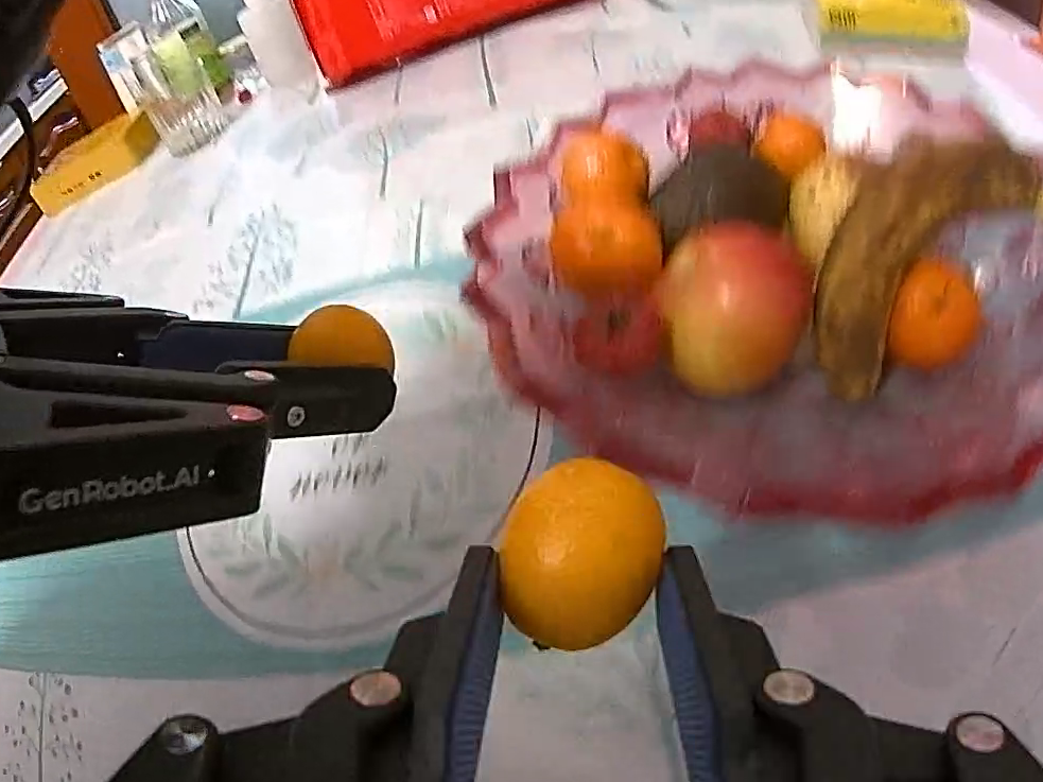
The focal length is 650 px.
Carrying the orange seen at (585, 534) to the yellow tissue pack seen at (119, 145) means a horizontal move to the left in the frame.
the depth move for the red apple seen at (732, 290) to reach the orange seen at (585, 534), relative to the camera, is closer
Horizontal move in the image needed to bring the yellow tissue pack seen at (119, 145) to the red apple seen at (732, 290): right.
